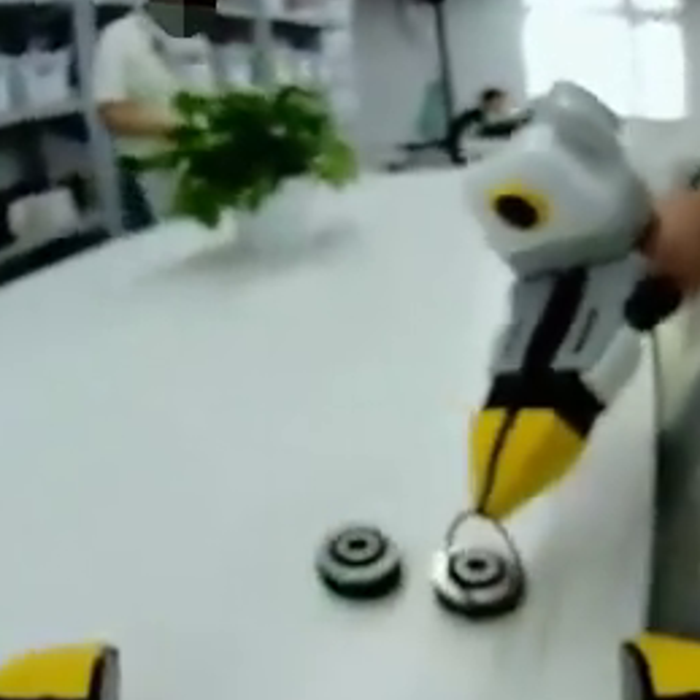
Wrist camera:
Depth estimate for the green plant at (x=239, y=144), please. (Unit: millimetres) Roughly 818 millimetres.
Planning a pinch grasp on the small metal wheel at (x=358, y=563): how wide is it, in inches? I'd estimate 1.6 inches.
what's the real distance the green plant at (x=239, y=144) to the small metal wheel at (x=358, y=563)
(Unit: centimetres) About 73.5 centimetres, straight-line.
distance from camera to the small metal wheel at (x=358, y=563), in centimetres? 27.3 centimetres from the camera.
